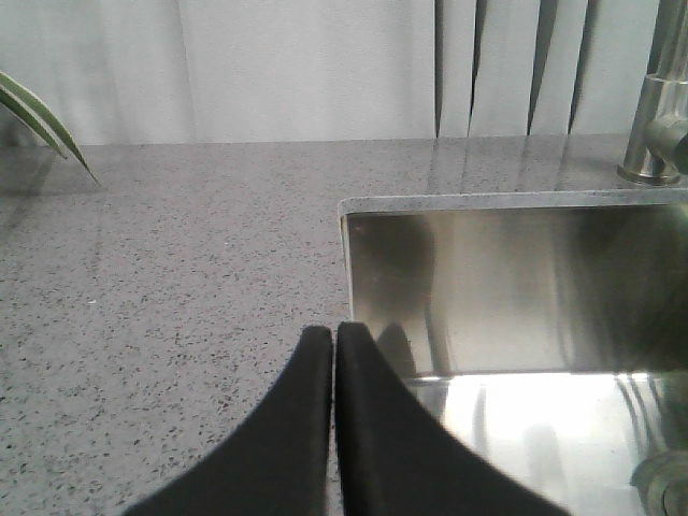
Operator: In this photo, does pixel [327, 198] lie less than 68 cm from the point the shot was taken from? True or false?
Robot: true
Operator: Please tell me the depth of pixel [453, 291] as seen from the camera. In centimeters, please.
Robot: 50.0
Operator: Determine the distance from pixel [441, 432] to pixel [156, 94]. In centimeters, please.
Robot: 57.6
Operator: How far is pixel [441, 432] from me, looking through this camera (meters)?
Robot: 0.075
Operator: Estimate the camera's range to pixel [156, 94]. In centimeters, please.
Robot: 58.3
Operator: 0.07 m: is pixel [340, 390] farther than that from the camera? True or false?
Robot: true
